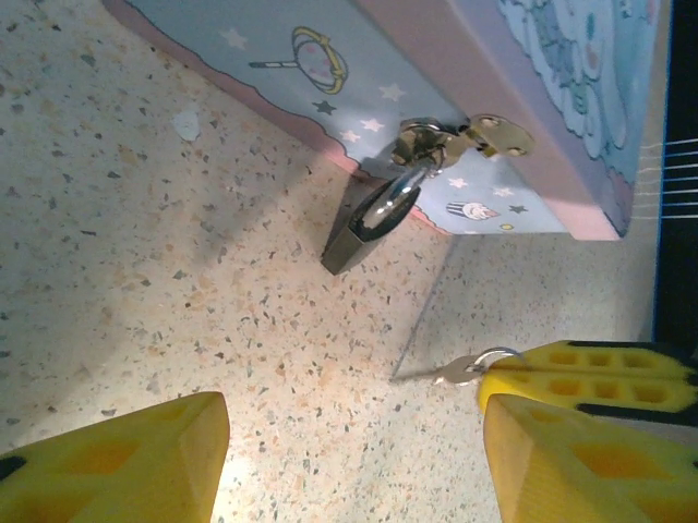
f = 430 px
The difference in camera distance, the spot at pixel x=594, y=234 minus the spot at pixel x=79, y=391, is 2.0 inches.
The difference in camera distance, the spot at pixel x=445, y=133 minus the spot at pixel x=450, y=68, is 1.0 inches.
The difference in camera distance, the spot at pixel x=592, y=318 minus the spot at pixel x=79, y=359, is 10.9 inches.
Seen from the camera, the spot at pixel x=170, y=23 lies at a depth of 3.9 inches.
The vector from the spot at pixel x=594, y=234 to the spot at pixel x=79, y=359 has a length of 6.4 inches.
